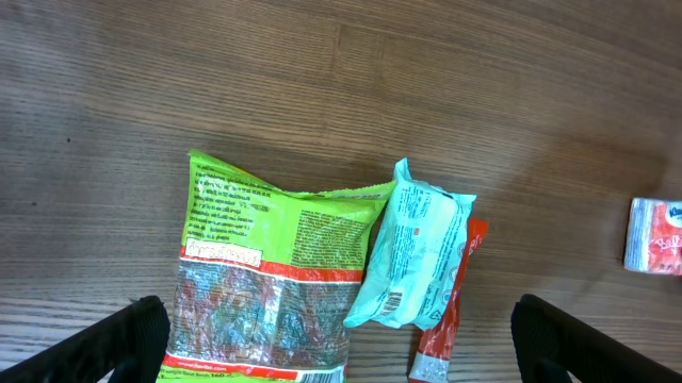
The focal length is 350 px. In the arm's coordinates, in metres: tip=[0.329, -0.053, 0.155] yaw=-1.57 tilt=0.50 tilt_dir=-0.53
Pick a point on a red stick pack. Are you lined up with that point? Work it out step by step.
Red stick pack: at (434, 354)
Spot straight below the gripper: (285, 235)
Offset right in the picture ≈ 0.124 m
Offset up in the picture ≈ -0.105 m
Picture right, in the arm's axes = (cos(yaw), sin(yaw)) = (cos(-1.57), sin(-1.57)) = (0.001, -1.000)
Picture up, in the arm's axes = (-sin(yaw), cos(yaw)) = (1.000, 0.001)
Move = offset right × picture right + offset up × picture up = 0.124 × (0.001, -1.000) + (-0.105) × (1.000, 0.001) = (-0.105, -0.124) m
Target = tip + move = (0.329, -0.053) + (-0.105, -0.124) = (0.224, -0.177) m
Length of the move = √((-0.105)² + (-0.124)²) = 0.162 m
Lined up (within 0.02 m)? 0.162 ≥ 0.02, so no
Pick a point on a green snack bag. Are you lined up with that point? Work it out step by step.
Green snack bag: at (273, 248)
Spot straight below the gripper: (285, 235)
Offset right in the picture ≈ -0.007 m
Offset up in the picture ≈ -0.009 m
Picture right, in the arm's axes = (cos(yaw), sin(yaw)) = (cos(-1.57), sin(-1.57)) = (0.001, -1.000)
Picture up, in the arm's axes = (-sin(yaw), cos(yaw)) = (1.000, 0.001)
Move = offset right × picture right + offset up × picture up = -0.007 × (0.001, -1.000) + (-0.009) × (1.000, 0.001) = (-0.009, 0.007) m
Target = tip + move = (0.329, -0.053) + (-0.009, 0.007) = (0.320, -0.046) m
Length of the move = √((-0.009)² + 0.007²) = 0.011 m
Lined up (within 0.02 m)? 0.011 < 0.02, so yes
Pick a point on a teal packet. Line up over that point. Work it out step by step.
Teal packet: at (403, 297)
Spot straight below the gripper: (285, 235)
Offset right in the picture ≈ 0.084 m
Offset up in the picture ≈ -0.046 m
Picture right, in the arm's axes = (cos(yaw), sin(yaw)) = (cos(-1.57), sin(-1.57)) = (0.001, -1.000)
Picture up, in the arm's axes = (-sin(yaw), cos(yaw)) = (1.000, 0.001)
Move = offset right × picture right + offset up × picture up = 0.084 × (0.001, -1.000) + (-0.046) × (1.000, 0.001) = (-0.046, -0.084) m
Target = tip + move = (0.329, -0.053) + (-0.046, -0.084) = (0.283, -0.137) m
Length of the move = √((-0.046)² + (-0.084)²) = 0.096 m
Already lined up (within 0.02 m)? 0.096 ≥ 0.02, so no
